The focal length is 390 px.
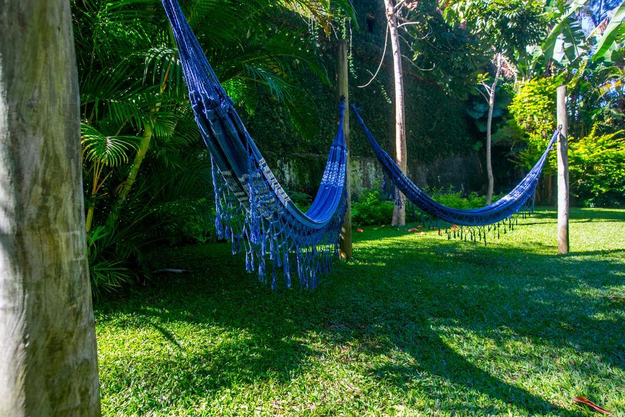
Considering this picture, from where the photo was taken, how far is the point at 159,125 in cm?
207

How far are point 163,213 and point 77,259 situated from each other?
6.68ft

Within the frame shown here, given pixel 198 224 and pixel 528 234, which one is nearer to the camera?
pixel 198 224

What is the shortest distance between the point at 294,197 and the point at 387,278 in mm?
3076

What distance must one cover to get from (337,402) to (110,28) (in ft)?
6.78

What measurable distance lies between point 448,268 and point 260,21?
226 cm

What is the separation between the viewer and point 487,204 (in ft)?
25.3

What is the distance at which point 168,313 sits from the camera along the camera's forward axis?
213cm

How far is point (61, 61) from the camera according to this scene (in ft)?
2.42

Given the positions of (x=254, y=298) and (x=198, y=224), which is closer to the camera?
(x=254, y=298)

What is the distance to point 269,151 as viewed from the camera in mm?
5840

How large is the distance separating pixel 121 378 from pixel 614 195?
37.3 ft

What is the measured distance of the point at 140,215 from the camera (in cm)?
256

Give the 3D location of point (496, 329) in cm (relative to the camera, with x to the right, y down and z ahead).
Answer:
(84, 55, 180)

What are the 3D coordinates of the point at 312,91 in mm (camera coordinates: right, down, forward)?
(5, -1976, 6637)

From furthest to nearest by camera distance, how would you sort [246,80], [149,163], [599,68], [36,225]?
1. [599,68]
2. [246,80]
3. [149,163]
4. [36,225]

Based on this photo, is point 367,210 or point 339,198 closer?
point 339,198

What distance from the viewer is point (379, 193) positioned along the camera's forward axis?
7094mm

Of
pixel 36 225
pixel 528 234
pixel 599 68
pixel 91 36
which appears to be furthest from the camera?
pixel 599 68

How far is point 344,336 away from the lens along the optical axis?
1761mm

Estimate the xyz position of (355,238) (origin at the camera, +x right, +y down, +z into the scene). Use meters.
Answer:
(0.51, 0.35, 4.67)

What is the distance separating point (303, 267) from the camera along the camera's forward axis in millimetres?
2307

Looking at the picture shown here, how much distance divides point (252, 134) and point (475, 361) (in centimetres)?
457
